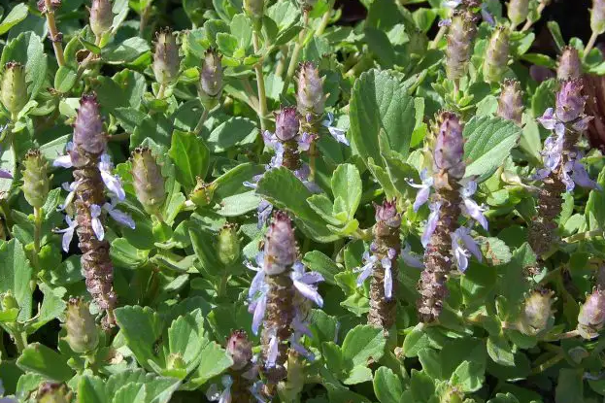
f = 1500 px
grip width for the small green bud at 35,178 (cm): 1.8
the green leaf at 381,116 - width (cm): 4.5
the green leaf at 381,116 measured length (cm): 6.6
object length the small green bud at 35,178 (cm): 4.2
